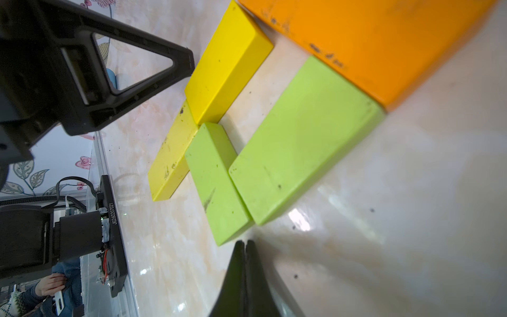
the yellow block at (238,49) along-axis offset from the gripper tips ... 38mm
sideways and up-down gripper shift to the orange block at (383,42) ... right 37mm and up 92mm
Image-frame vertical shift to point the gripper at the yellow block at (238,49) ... up
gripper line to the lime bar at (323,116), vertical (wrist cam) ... up 72mm
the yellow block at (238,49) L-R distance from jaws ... left 6mm
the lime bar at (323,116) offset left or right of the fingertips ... right 24mm
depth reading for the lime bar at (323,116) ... 59mm
